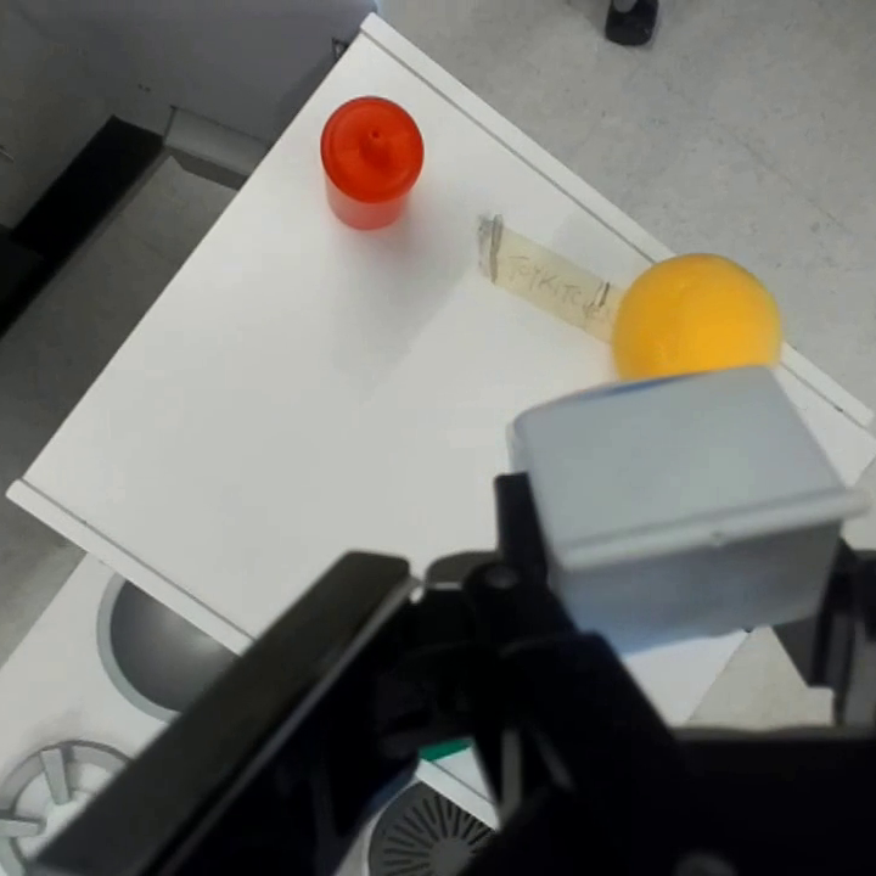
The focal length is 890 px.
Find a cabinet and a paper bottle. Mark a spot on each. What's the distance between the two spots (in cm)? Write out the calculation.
Cabinet: at (239, 425), depth ≈ 38.3 cm
Paper bottle: at (677, 486), depth ≈ 13.8 cm
Offset across the image ≈ 13.8 cm
Depth offset = 38.3 - 13.8 = 24.5 cm
Total distance = √(offset across the image² + depth offset²) = √(13.8² + 24.5²) = 28.1 cm
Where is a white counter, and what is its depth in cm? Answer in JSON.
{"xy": [46, 692], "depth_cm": 74.6}
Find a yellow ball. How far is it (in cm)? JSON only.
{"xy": [696, 309], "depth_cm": 34.3}
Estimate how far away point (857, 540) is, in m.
1.269
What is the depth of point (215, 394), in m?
0.382
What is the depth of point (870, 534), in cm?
126.7
